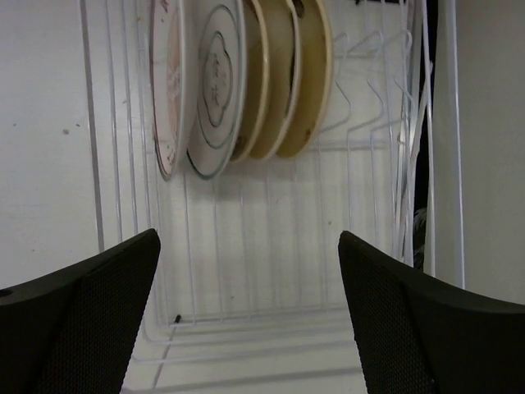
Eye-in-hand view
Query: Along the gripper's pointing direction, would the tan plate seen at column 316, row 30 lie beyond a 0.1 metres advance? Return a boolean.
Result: True
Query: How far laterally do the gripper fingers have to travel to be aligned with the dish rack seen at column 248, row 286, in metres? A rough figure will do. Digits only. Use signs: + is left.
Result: 0.01
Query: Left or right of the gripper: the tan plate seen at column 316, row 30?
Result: right
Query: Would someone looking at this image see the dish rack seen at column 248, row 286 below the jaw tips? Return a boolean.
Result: True
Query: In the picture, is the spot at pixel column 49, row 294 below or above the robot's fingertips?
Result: Below
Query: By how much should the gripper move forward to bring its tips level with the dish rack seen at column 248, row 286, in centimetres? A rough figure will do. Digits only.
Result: 8
